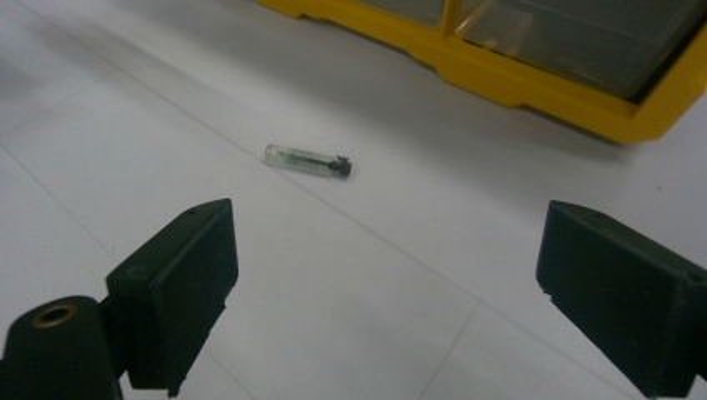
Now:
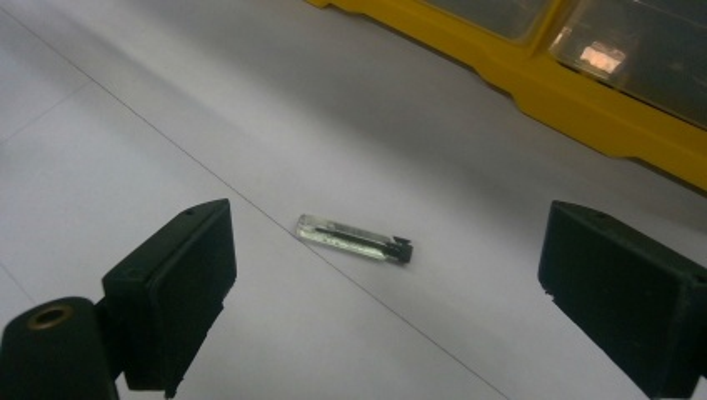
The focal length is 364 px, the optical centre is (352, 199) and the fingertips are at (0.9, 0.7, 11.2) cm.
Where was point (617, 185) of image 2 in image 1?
[516, 128]
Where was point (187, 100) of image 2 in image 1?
[190, 80]
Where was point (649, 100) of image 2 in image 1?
[533, 63]
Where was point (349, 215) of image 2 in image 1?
[308, 146]
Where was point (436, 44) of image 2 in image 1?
[379, 36]
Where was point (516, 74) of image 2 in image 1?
[434, 49]
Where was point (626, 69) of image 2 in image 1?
[515, 42]
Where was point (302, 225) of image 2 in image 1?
[269, 153]
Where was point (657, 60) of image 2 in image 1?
[538, 37]
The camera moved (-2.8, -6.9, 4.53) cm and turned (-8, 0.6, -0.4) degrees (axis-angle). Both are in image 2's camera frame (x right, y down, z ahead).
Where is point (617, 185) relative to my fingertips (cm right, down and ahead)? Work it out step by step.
Same point in image 1: (516, 128)
Lens distortion: small
Corrected for the turn = (516, 128) rotated by (8, -0.6, 0.4) degrees = (518, 75)
Disparity in y = 75 - 185 = -110 px
Pixels from centre = 75 - 199 = -124 px
Depth = (focal length × move down - pixels from centre × move ahead) / disparity = (364 × (-6.9) - (-124) × 4.53) / (-110) = (-2511.6 - (-561.72)) / (-110) = -1949.88 / (-110) = 17.7 cm
Right of the camera = (x - centre x) × depth / focal length = (617 - 352) × 17.7 / 364 = 12.9 cm
Down from the camera = (y - centre y) × depth / focal length = (185 - 199) × 17.7 / 364 = -0.7 cm
From the fingertips = (right, down, depth) - fingertips = (12.9, -0.7, 17.7) - (0.9, 0.7, 11.2) = (12.0, -1.4, 6.5) cm
Would the fingertips close on that exact spot? no
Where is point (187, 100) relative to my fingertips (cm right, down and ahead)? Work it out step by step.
Same point in image 1: (190, 80)
Lens distortion: small
Corrected for the turn = (190, 80) rotated by (8, -0.6, 0.4) degrees = (177, 19)
Disparity in y = 19 - 100 = -81 px
Pixels from centre = 19 - 199 = -180 px
Depth = (focal length × move down - pixels from centre × move ahead) / disparity = (364 × (-6.9) - (-180) × 4.53) / (-81) = (-2511.6 - (-815.4)) / (-81) = -1696.2 / (-81) = 20.9 cm
Right of the camera = (x - centre x) × depth / focal length = (187 - 352) × 20.9 / 364 = -9.5 cm
Down from the camera = (y - centre y) × depth / focal length = (100 - 199) × 20.9 / 364 = -5.7 cm
From the fingertips = (right, down, depth) - fingertips = (-9.5, -5.7, 20.9) - (0.9, 0.7, 11.2) = (-10.4, -6.4, 9.7) cm
Would the fingertips close on that exact spot? no
